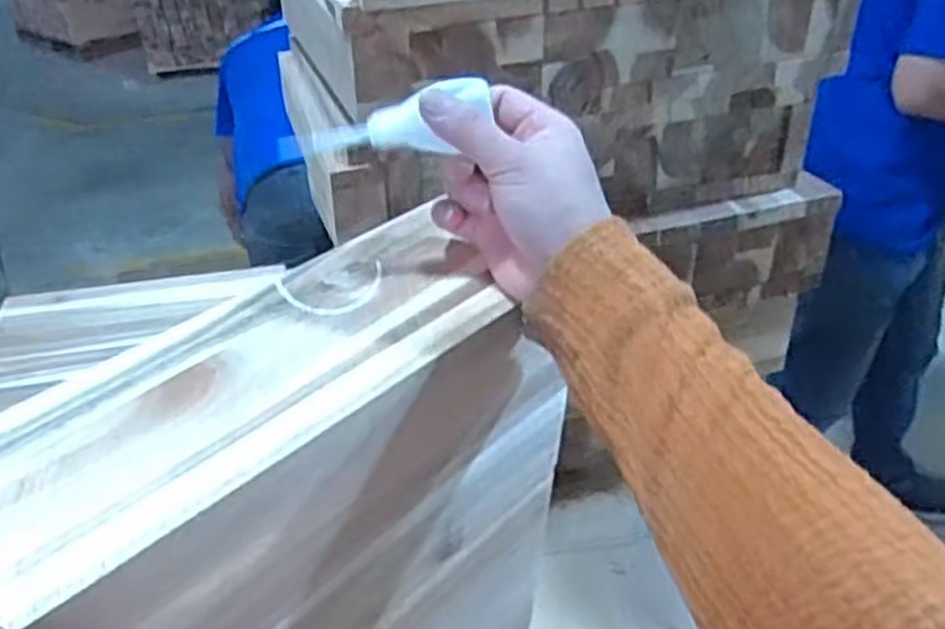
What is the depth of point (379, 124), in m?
0.40
